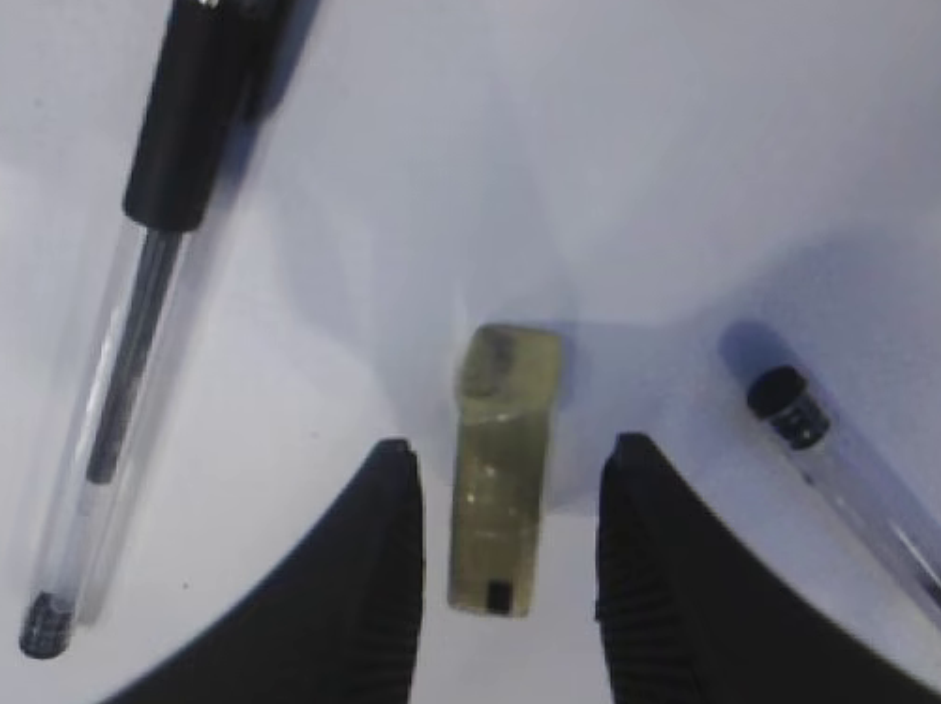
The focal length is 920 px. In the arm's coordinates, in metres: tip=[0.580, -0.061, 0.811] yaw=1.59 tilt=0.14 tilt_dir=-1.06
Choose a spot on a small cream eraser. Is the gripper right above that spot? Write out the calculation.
Small cream eraser: pixel (506, 475)
Where the gripper would land: (503, 464)
Gap right in the image ≈ 0.001 m
Gap up in the image ≈ 0.003 m
Image right, in the arm's axes = (cos(yaw), sin(yaw)) = (cos(1.59), sin(1.59)) = (-0.019, 1.000)
Image up, in the arm's axes = (-sin(yaw), cos(yaw)) = (-1.000, -0.019)
Move = gap right × image right + gap up × image up = 0.001 × (-0.019, 1.000) + 0.003 × (-1.000, -0.019) = (-0.003, 0.001) m
Goal = tip + move = (0.580, -0.061) + (-0.003, 0.001) = (0.577, -0.060) m
Length of the move = √((-0.003)² + 0.001²) = 0.003 m
Lined up (within 0.02 m)? 0.003 < 0.02, so yes
